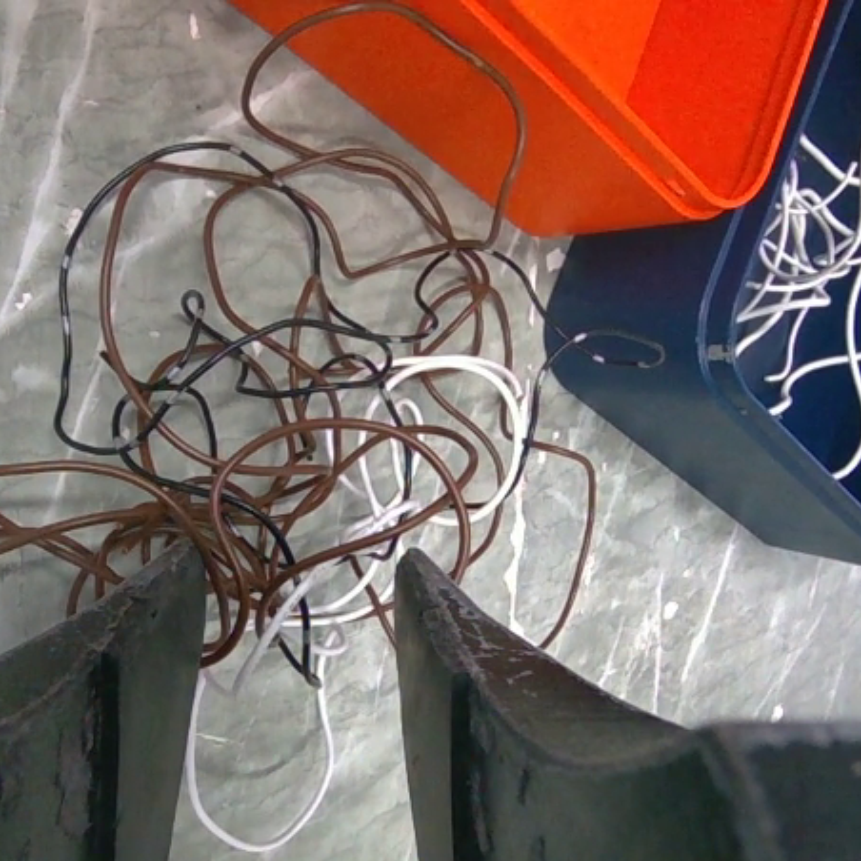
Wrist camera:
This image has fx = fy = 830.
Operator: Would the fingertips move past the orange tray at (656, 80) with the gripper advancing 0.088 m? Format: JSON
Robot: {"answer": false}
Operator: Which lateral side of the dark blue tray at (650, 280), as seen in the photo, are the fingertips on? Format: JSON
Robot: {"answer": "left"}
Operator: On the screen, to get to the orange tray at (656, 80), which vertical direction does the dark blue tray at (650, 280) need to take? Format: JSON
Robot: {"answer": "up"}
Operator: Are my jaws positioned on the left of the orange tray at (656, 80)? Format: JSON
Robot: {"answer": true}
